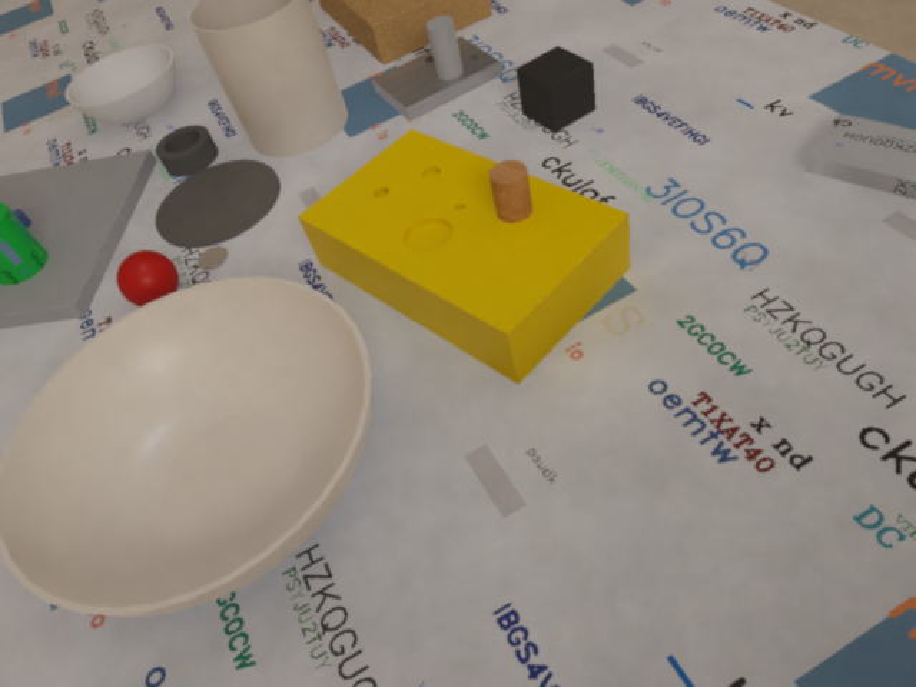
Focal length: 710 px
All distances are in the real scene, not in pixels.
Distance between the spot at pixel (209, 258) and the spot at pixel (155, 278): 5.5 centimeters
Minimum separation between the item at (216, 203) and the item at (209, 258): 0.5 centimeters
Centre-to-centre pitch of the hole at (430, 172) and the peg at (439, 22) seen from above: 18.1 centimeters
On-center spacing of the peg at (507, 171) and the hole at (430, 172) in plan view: 7.4 centimeters
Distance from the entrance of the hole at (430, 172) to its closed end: 0.4 centimeters
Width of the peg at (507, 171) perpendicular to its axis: 2.2 centimeters
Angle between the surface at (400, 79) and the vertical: 90°
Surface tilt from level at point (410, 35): 90°
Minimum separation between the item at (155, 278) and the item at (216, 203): 3.4 centimeters
